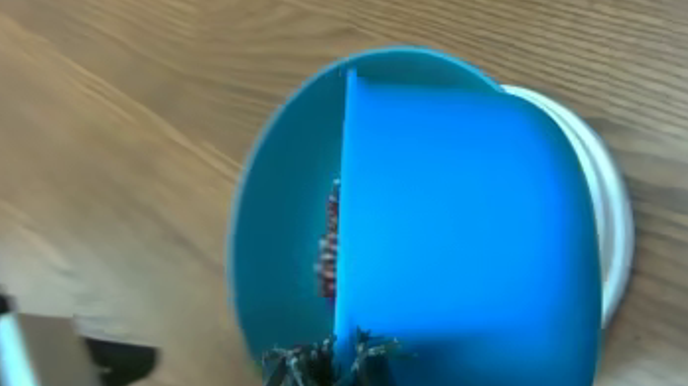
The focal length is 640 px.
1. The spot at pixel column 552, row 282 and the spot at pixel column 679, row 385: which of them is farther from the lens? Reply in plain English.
The spot at pixel column 679, row 385 lies farther out.
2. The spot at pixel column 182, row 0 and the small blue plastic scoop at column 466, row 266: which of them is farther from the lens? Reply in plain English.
The spot at pixel column 182, row 0 lies farther out.
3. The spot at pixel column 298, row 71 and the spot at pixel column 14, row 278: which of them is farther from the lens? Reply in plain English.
The spot at pixel column 14, row 278 lies farther out.
